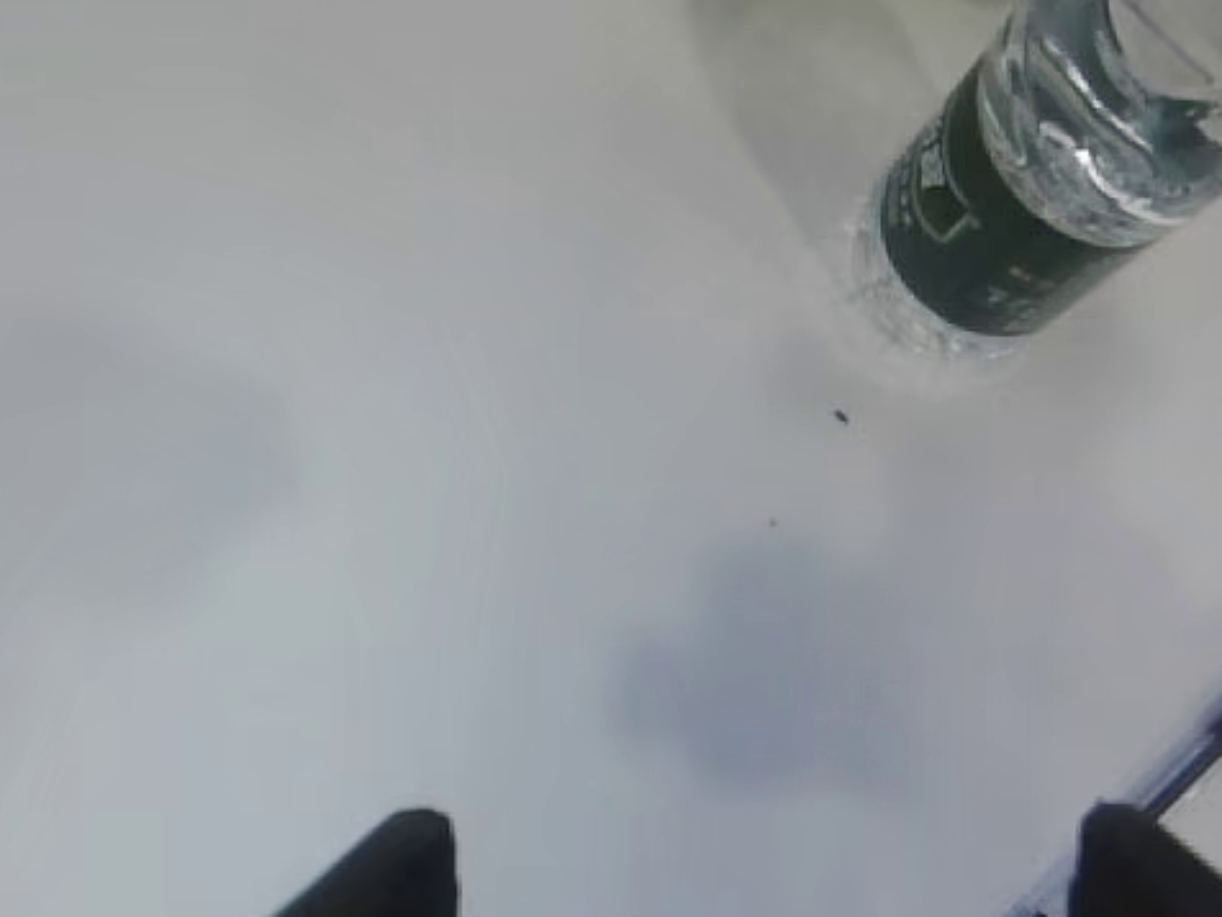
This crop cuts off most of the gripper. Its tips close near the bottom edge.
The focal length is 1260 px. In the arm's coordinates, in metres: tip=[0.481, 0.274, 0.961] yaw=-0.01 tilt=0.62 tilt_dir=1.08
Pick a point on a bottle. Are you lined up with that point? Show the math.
Bottle: at (1115, 106)
Spot straight below the gripper: (499, 831)
Error right in the image ≈ 0.097 m
Error up in the image ≈ 0.140 m
Image right, in the arm's axes = (cos(yaw), sin(yaw)) = (cos(-0.01), sin(-0.01)) = (1.000, -0.010)
Image up, in the arm's axes = (-sin(yaw), cos(yaw)) = (0.010, 1.000)
Move = error right * image right + error up * image up = 0.097 * (1.000, -0.010) + 0.140 * (0.010, 1.000) = (0.098, 0.139) m
Target = tip + move = (0.481, 0.274) + (0.098, 0.139) = (0.579, 0.413) m
Distance to move = sqrt(0.098^2 + 0.139^2) = 0.170 m
Lined up (within 0.02 m)? 0.170 >= 0.02, so no
